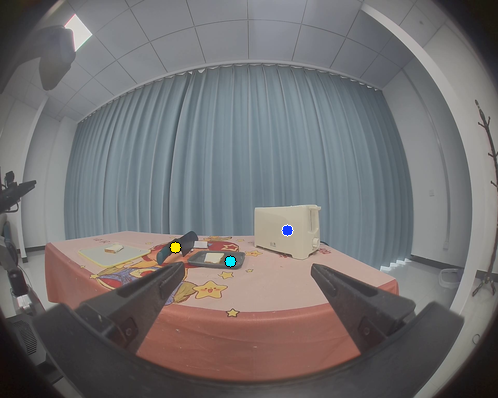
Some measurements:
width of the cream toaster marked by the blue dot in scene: 14.9 centimeters
